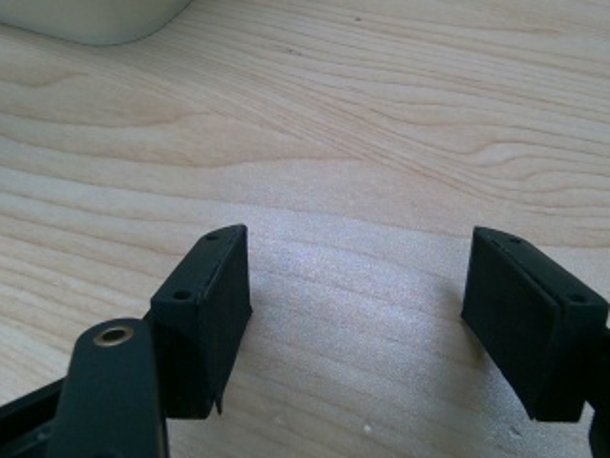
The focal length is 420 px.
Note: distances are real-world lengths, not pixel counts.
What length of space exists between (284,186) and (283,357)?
5.2 cm

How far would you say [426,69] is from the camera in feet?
0.506

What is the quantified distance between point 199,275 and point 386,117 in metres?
0.096

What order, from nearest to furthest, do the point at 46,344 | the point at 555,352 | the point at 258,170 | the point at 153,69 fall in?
1. the point at 555,352
2. the point at 46,344
3. the point at 258,170
4. the point at 153,69

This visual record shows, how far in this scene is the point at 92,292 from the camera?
0.367ft

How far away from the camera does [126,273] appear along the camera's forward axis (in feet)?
0.375

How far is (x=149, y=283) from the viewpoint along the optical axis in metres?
0.113

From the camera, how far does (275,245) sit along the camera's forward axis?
0.118m

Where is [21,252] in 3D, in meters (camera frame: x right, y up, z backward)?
(-0.079, -0.007, -0.119)

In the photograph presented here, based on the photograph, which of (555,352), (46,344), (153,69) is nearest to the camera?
(555,352)

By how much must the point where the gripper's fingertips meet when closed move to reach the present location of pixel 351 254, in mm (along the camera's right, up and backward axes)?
(-1, -1, -3)

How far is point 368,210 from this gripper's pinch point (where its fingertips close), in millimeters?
17

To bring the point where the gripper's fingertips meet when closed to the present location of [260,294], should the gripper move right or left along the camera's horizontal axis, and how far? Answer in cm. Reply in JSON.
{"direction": "left", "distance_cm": 2.6}

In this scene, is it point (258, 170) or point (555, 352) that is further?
point (258, 170)

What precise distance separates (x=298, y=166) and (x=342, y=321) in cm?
5.2

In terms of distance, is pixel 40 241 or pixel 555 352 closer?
pixel 555 352

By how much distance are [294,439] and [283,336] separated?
24 millimetres

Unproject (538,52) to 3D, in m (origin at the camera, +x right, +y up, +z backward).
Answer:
(0.092, 0.070, -0.158)

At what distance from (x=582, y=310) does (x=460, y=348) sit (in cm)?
4.5

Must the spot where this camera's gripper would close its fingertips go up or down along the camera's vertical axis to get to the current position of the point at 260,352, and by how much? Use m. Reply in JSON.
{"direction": "down", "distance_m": 0.024}

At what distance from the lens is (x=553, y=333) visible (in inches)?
2.44

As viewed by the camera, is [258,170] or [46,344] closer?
[46,344]

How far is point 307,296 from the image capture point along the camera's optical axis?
0.110 m

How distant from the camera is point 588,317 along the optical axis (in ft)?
0.199

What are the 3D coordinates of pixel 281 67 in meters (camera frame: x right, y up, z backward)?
(-0.009, 0.061, -0.156)

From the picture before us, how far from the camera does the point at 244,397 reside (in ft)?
0.318

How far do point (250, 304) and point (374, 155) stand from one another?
0.062 meters
